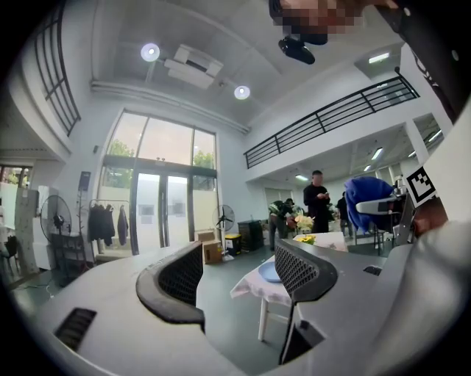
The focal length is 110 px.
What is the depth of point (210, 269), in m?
1.968
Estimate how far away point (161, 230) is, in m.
2.472
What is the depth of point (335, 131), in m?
2.118
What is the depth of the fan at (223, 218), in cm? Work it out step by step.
Physical span ≈ 77.0 cm
Edges: (223, 205), (223, 230)
Span in pixels = 230 − 205 = 25 px
Depth = focal length × physical span ÷ span in pixels = 110 × 77.0 ÷ 25 = 338.8 cm
